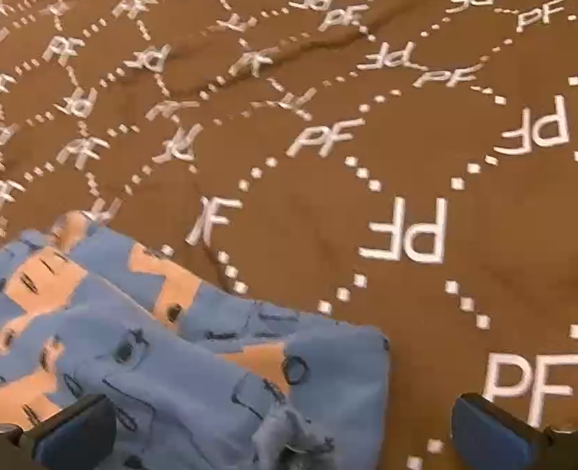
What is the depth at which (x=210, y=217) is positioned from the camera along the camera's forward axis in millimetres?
254

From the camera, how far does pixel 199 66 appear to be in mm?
394

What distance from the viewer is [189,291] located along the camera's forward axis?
226 millimetres

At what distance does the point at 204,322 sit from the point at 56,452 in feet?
0.39

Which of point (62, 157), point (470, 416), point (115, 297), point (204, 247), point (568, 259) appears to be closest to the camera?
point (470, 416)

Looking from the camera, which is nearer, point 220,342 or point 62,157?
point 220,342

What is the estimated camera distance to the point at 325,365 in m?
0.18

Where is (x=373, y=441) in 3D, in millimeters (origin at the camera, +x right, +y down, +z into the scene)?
(27, 66, 157)

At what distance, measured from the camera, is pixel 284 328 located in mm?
196

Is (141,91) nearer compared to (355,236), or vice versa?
(355,236)

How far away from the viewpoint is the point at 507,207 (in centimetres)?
18.8

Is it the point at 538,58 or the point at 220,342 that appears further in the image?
the point at 538,58

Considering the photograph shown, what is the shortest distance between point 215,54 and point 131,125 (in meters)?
0.09

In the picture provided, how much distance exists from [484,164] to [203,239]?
0.444 feet

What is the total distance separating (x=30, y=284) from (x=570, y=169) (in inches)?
9.55

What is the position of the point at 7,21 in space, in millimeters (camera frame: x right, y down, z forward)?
(-297, -232, 464)

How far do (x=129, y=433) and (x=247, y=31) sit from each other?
0.34 metres

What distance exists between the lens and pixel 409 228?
0.21 metres

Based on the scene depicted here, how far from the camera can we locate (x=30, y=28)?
0.45 m

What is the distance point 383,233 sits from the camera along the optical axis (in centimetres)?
21.1

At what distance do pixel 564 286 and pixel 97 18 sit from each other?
45.3 centimetres

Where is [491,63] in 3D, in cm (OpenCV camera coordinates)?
(10.7, -9.2, 25.1)

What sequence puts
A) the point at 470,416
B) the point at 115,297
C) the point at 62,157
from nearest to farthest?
the point at 470,416 < the point at 115,297 < the point at 62,157
